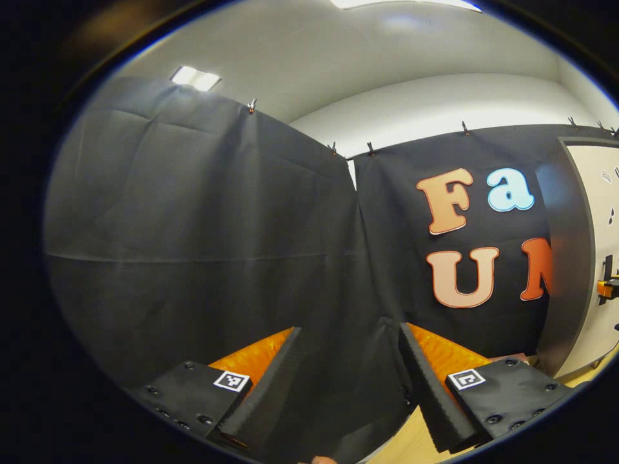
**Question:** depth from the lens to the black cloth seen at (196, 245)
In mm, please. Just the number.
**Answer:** 403

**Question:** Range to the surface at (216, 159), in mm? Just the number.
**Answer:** 461

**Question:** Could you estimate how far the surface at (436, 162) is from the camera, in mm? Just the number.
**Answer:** 782

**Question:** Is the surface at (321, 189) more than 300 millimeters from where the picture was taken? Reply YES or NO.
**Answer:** YES.

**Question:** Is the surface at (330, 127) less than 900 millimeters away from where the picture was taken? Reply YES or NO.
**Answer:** NO.

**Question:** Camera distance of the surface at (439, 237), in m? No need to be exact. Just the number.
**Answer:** 0.76

